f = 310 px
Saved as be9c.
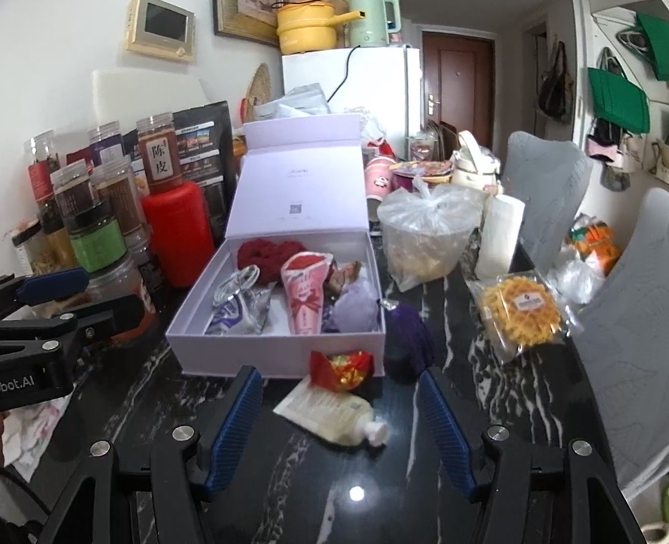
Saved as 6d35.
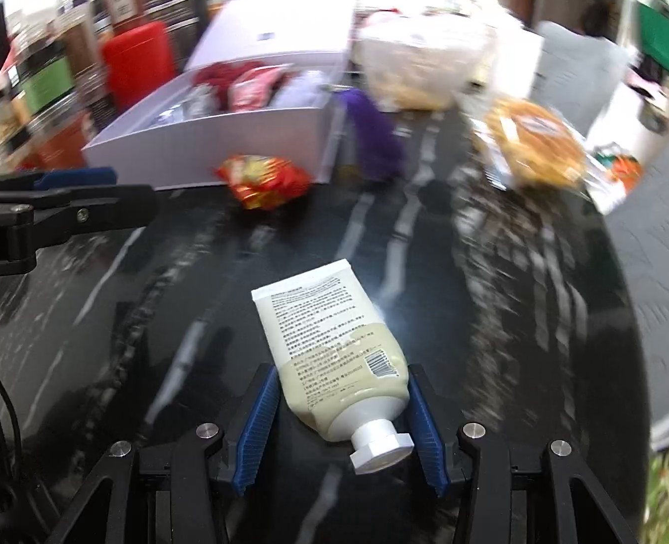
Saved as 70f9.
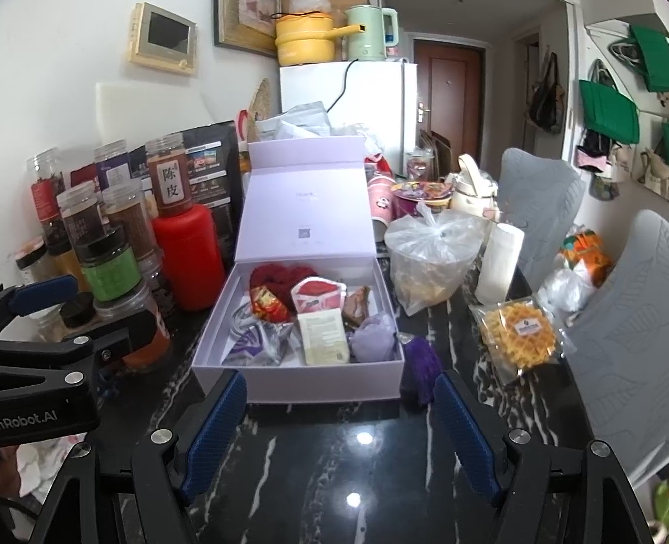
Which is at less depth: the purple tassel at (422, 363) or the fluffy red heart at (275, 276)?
The purple tassel, it seems.

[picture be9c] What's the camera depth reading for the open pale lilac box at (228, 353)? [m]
Maybe 0.282 meters.

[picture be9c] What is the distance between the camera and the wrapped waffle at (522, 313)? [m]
0.283 meters from the camera.

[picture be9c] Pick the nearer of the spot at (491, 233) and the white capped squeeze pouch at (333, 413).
The white capped squeeze pouch at (333, 413), I think.

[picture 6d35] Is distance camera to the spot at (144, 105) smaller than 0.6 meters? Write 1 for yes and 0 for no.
1

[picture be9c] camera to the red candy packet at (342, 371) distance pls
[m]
The depth is 0.251 meters.

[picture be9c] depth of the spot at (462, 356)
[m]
0.306 meters from the camera.

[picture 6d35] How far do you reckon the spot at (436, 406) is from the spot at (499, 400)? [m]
That's roughly 0.057 meters.

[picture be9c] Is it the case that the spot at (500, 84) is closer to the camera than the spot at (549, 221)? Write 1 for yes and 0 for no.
0

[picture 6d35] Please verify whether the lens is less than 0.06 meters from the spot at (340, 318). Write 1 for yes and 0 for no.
0

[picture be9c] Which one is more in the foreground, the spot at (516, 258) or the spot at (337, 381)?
I'd say the spot at (337, 381).

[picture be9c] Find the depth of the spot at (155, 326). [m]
Depth: 0.368 meters.

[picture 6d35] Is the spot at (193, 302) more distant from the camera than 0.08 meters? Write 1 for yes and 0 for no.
1

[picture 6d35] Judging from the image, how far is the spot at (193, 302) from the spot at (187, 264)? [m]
Somewhere around 0.030 meters.

